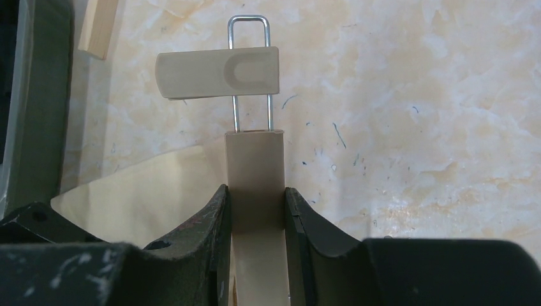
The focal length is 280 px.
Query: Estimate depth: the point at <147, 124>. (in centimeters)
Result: 27.8
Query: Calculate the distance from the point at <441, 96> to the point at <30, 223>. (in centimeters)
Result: 30.3
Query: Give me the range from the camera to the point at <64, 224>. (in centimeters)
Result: 17.4
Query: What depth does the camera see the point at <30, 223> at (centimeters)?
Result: 16.0
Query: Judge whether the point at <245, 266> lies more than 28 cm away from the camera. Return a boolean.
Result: False
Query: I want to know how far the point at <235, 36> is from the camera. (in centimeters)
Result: 26.7
